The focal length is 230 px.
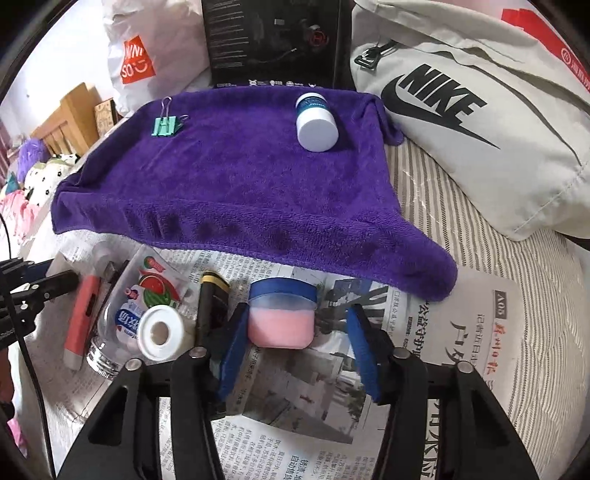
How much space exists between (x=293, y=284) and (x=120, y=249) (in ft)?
0.498

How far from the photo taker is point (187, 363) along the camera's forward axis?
67 mm

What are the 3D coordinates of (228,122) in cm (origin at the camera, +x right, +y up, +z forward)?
(-8.6, 15.5, 23.2)

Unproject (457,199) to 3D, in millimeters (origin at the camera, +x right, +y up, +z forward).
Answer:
(153, 50, 178)

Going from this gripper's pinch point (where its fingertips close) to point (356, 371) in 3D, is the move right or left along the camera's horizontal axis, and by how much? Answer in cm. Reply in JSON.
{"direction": "right", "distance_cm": 2.9}

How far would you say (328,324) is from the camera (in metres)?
0.121

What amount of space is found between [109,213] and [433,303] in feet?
0.810

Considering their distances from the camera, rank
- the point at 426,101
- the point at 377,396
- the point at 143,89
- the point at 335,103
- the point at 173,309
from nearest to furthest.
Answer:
the point at 377,396
the point at 173,309
the point at 426,101
the point at 335,103
the point at 143,89

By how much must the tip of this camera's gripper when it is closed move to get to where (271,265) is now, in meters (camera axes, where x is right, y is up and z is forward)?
(-0.019, 0.028, 0.011)

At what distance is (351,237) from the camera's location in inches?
4.33

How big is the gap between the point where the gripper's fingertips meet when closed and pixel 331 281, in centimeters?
2.7

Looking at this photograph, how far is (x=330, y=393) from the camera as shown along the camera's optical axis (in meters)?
0.102

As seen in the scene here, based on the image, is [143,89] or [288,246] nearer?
[288,246]

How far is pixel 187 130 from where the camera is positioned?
22.8cm

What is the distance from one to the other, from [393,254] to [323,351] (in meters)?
0.063

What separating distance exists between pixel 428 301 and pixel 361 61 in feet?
0.922

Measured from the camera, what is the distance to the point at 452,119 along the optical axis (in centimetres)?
14.7

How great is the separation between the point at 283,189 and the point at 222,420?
160mm

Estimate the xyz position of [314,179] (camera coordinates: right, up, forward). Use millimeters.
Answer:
(12, 57, 175)

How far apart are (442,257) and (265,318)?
0.331 feet

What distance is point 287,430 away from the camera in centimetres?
9.1

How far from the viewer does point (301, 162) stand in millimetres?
186

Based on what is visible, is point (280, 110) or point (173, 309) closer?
point (173, 309)

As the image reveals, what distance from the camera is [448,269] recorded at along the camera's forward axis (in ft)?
0.365

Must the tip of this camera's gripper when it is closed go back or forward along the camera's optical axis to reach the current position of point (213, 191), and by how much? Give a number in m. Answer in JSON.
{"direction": "forward", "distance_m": 0.041}

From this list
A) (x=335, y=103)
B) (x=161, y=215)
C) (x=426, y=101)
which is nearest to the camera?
(x=161, y=215)

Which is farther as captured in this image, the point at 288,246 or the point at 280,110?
the point at 280,110
